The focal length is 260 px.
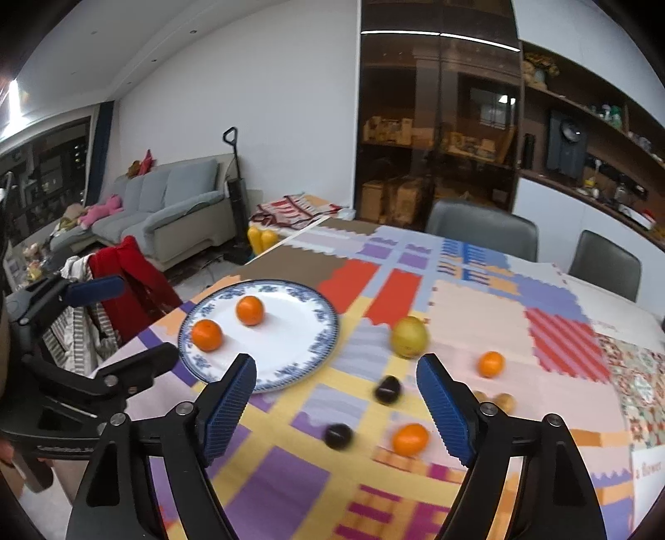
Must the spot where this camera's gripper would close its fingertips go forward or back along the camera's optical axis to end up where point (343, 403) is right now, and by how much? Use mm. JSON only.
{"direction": "forward", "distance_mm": 112}

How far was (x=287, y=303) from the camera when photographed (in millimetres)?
378

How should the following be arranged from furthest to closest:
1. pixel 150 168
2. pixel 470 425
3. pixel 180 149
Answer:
pixel 150 168 > pixel 180 149 > pixel 470 425

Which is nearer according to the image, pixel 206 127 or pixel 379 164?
pixel 379 164

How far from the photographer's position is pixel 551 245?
88.5cm

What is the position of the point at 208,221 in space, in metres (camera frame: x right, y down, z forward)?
(-1.024, -0.520, 1.815)

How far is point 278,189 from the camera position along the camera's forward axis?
6.095ft

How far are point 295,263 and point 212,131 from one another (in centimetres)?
217.7

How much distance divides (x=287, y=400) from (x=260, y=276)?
0.263 m

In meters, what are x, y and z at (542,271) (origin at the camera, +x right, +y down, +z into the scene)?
(0.562, -0.041, 0.533)

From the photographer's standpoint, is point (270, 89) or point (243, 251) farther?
point (243, 251)

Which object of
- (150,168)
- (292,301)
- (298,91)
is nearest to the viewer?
(292,301)

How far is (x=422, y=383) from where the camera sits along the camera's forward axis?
0.107 metres

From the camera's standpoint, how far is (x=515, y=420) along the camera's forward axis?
64 mm

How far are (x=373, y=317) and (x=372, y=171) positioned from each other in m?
1.194

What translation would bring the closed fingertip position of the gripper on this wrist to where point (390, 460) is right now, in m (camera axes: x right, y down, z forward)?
(0.047, 0.119, 0.059)

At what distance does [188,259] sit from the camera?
6.719ft

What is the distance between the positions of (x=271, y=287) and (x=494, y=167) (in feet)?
4.183

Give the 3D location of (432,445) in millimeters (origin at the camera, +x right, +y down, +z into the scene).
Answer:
(91, 151, 197)

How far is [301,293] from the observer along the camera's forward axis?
0.390m

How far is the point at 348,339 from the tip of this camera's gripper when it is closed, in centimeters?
20.0

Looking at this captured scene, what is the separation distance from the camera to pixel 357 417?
228 mm

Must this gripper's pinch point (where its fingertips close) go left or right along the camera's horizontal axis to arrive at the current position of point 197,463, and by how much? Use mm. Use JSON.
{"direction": "left", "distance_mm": 39}

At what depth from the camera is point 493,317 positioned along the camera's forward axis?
367 millimetres

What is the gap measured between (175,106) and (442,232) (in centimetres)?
293.3

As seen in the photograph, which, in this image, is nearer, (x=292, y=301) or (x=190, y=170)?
(x=292, y=301)

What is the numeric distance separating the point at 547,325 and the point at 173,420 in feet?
1.690
